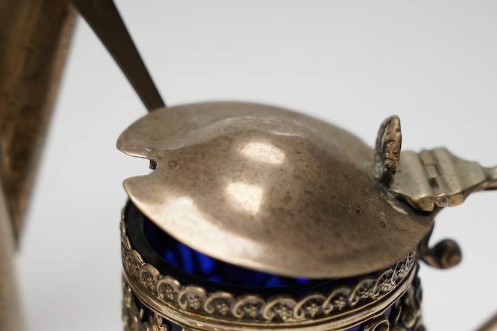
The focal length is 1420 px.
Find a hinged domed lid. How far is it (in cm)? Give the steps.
Pixel: (271, 189)
Edges: (118, 145), (425, 233)
Size in pixels = √((425 − 118)² + (233 − 145)²) = 319 px
Real size ≈ 5.9 cm
Depth = focal length × real size / size in pixels = 1420 × 5.9 / 319 = 26.3 cm
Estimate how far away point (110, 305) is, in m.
0.36
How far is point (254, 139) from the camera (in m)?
0.27
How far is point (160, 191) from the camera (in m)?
0.26
